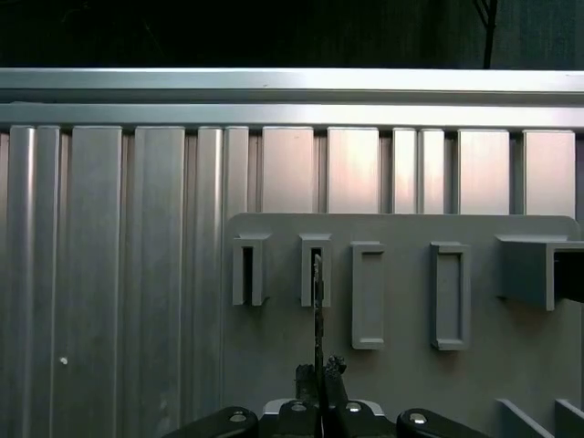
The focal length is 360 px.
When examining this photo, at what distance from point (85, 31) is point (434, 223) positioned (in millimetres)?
1234

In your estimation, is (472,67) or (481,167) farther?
(472,67)

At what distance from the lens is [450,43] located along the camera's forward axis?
1.031 metres

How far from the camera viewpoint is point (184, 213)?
221mm

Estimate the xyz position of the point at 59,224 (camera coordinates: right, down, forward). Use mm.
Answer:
(-143, 0, 222)

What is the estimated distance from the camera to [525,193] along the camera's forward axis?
217 mm

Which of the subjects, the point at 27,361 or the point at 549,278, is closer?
the point at 549,278

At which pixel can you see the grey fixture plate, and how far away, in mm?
(401,374), 210 mm

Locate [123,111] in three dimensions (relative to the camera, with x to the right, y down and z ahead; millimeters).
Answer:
(-103, -69, 222)

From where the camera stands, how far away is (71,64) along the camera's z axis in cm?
106.0

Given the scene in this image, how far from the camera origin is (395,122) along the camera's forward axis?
0.718ft

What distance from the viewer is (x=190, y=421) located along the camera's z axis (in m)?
0.218

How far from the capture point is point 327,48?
103.5cm

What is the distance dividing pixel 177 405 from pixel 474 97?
0.262m

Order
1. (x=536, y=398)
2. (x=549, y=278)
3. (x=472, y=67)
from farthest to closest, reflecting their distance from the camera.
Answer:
1. (x=472, y=67)
2. (x=536, y=398)
3. (x=549, y=278)

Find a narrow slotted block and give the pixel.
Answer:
(307,285)

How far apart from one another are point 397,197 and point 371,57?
95.1cm

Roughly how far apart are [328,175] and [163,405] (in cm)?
17.2

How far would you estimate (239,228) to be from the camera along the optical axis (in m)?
0.214
